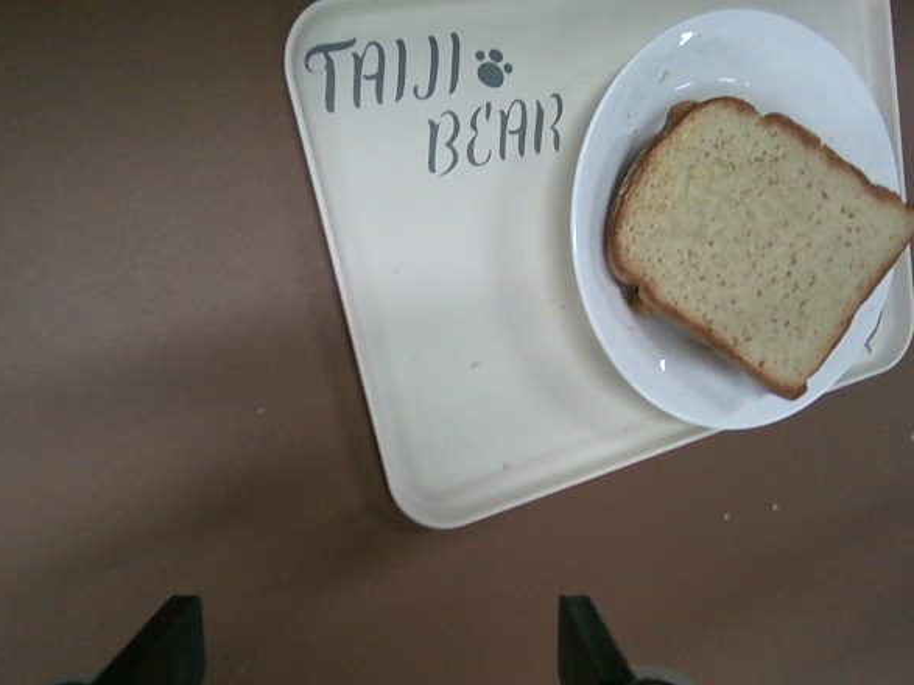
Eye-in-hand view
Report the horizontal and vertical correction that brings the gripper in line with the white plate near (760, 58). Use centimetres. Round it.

Right: 20 centimetres; up: 22 centimetres

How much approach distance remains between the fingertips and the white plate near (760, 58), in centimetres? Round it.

19 centimetres

